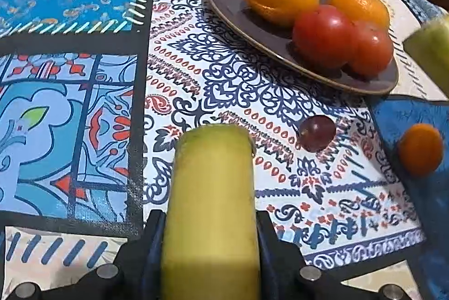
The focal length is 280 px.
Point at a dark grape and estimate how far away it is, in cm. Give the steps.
Position in the image: (317, 130)
Edge pixels: (317, 115), (317, 152)
Span in pixels = 152 - 115 = 37 px
Physical span ≈ 2.1 cm
Distance from the camera = focal length * physical span / span in pixels = 280 * 2.1 / 37 = 15.9 cm
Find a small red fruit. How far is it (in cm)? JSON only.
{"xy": [322, 31], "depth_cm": 17.0}
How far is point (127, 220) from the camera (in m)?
0.115
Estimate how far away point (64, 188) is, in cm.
11.7
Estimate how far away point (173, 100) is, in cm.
16.0
